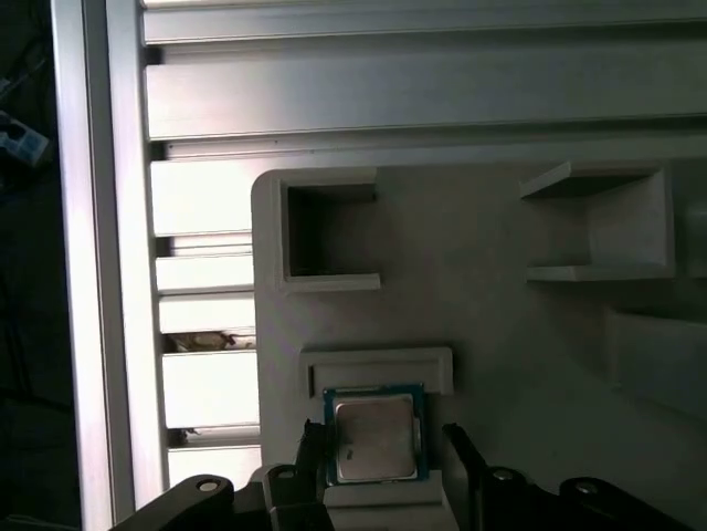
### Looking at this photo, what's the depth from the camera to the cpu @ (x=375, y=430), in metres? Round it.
It's roughly 0.16 m from the lens.

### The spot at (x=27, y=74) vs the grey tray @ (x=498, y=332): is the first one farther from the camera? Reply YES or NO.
YES

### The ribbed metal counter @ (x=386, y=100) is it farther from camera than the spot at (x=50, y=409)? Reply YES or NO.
NO

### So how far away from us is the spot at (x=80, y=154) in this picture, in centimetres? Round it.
Depth: 18 cm.

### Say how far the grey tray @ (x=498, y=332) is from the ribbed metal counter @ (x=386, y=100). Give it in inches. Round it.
Best guess: 4 in.

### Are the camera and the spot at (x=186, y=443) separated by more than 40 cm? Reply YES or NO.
NO

